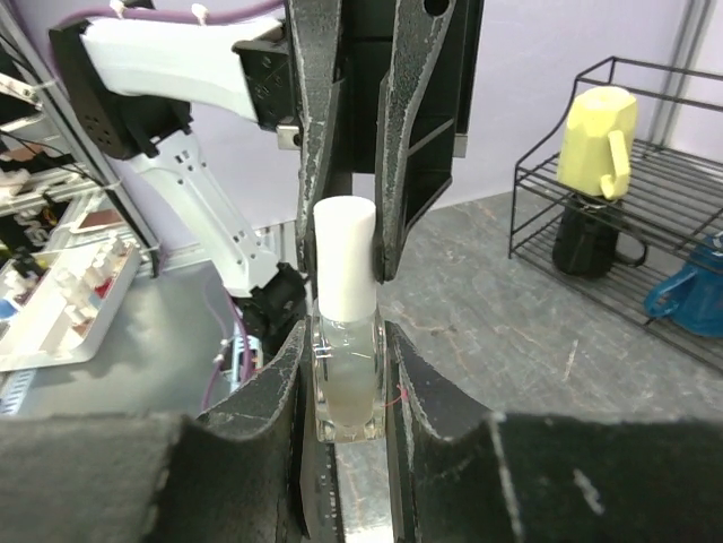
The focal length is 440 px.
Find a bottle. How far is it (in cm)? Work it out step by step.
Position in the image: (347, 325)
Endpoints: (340, 197), (354, 441)
Size in pixels = √((354 − 340)² + (441 − 197)²) = 244 px
True size ≈ 6.9 cm
Distance from the camera = focal length × true size / size in pixels = 440 × 6.9 / 244 = 12.4 cm
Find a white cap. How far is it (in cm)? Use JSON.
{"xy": [345, 220], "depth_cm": 10.4}
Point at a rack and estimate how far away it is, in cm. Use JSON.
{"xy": [673, 200], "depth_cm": 72.3}
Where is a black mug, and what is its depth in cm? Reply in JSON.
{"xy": [585, 253], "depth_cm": 60.6}
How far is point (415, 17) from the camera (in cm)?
12.4
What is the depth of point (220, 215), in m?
0.50
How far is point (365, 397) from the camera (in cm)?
12.1
